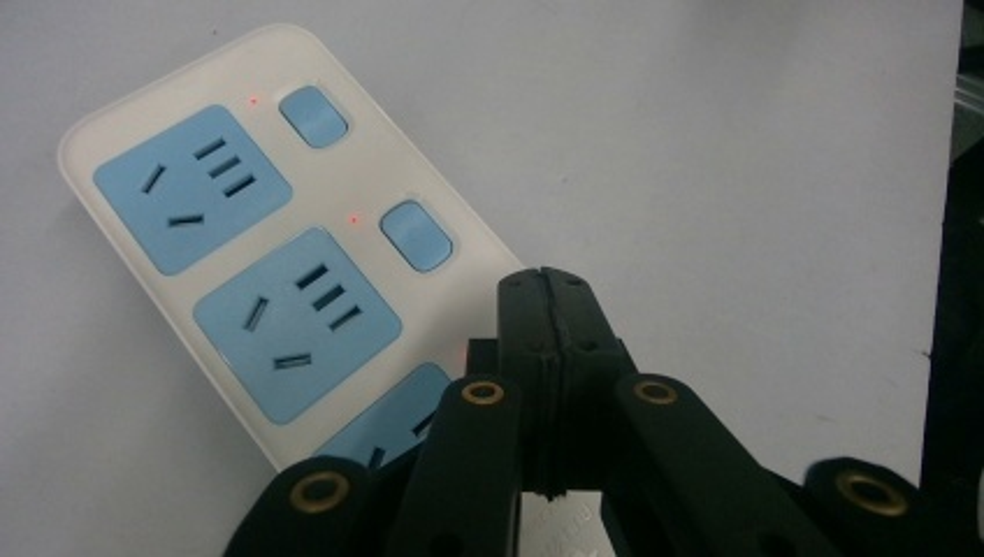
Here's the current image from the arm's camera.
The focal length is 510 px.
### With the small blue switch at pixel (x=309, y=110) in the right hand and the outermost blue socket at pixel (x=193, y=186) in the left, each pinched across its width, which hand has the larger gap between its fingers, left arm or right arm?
left arm

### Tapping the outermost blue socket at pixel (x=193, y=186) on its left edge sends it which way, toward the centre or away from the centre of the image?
toward the centre

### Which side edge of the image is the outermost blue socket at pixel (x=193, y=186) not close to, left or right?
right

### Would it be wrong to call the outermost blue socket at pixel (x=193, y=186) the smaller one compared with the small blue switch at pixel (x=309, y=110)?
yes

